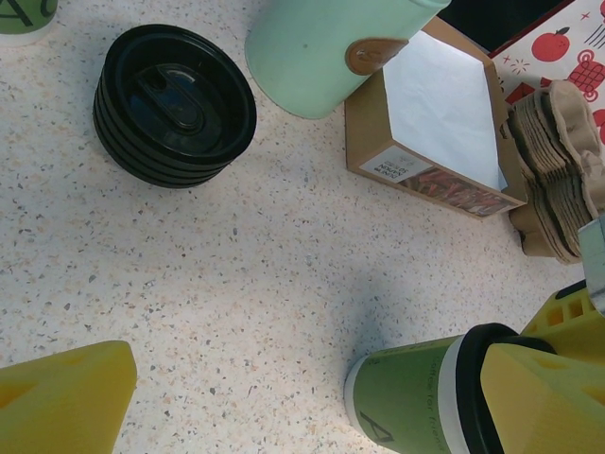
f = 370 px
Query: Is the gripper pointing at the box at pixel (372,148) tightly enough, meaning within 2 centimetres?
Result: no
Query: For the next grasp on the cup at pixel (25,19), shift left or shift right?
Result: left
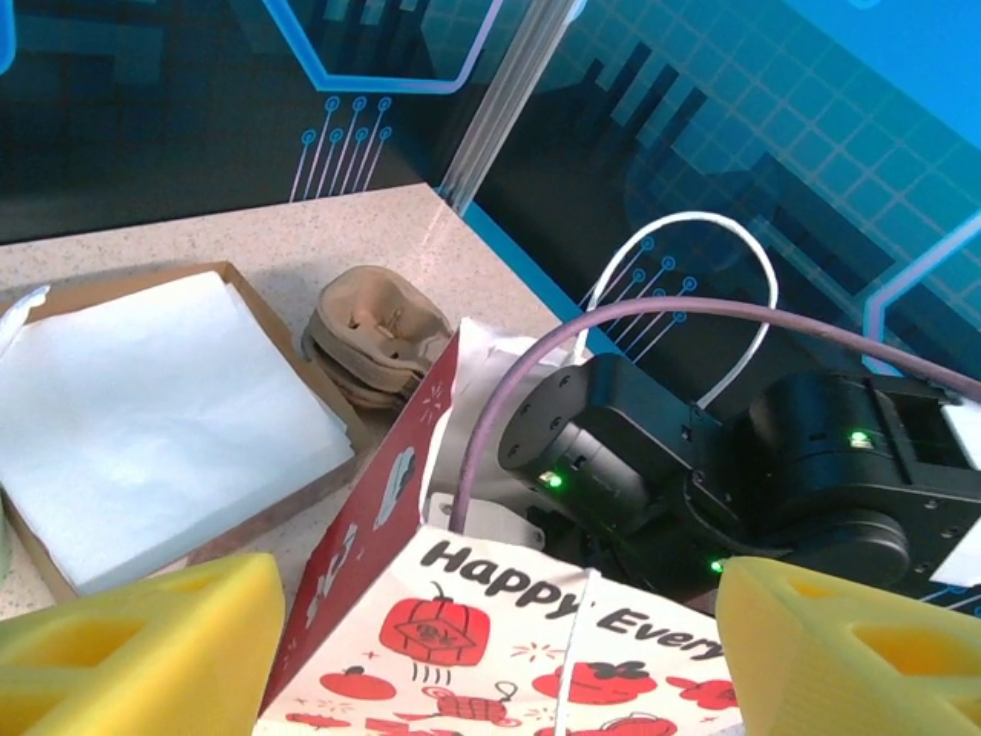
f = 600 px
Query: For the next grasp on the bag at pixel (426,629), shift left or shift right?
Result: left
